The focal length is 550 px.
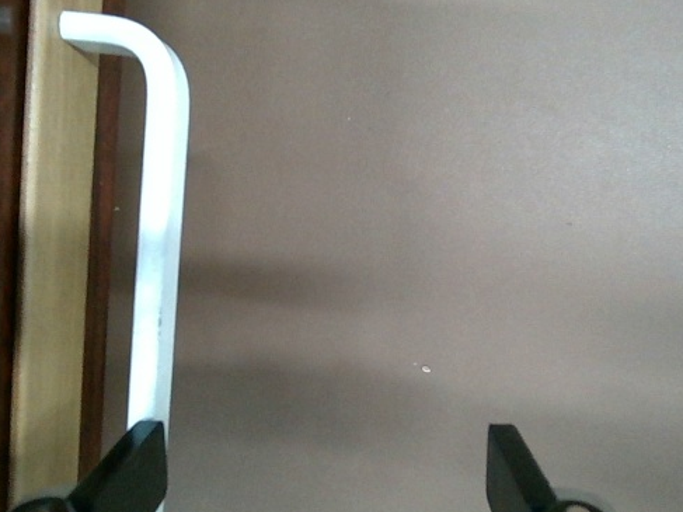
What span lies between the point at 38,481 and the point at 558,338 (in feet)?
0.778

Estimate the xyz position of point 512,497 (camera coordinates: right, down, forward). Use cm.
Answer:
(4.0, 5.6, 12.5)

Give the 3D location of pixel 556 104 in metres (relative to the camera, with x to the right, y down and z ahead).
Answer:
(0.111, -0.078, 0.274)

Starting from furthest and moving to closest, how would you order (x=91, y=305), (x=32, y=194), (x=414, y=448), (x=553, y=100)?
(x=414, y=448)
(x=553, y=100)
(x=91, y=305)
(x=32, y=194)

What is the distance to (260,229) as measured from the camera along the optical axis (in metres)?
0.297

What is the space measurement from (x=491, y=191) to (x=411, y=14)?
0.101 meters

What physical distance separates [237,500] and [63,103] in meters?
0.241

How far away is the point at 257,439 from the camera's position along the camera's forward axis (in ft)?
1.006

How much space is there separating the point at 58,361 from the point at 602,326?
249 millimetres

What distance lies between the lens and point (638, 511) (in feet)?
0.930

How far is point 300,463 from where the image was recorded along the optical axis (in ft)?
1.000

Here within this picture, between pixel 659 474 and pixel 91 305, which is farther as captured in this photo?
pixel 659 474

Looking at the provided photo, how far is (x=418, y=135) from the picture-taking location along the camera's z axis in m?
0.283

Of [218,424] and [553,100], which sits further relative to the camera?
[218,424]

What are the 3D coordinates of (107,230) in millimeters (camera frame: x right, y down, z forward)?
(-79, -9, 186)

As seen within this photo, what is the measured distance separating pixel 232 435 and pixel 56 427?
6.08 inches

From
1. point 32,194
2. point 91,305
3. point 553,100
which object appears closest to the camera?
point 32,194

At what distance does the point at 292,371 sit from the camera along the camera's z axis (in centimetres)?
30.1

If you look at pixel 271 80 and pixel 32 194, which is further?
pixel 271 80

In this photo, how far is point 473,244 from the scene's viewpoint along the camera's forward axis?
11.19 inches

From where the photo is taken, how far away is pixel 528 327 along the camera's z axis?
0.932 ft

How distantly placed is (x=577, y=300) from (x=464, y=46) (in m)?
0.145

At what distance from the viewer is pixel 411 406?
0.295 m
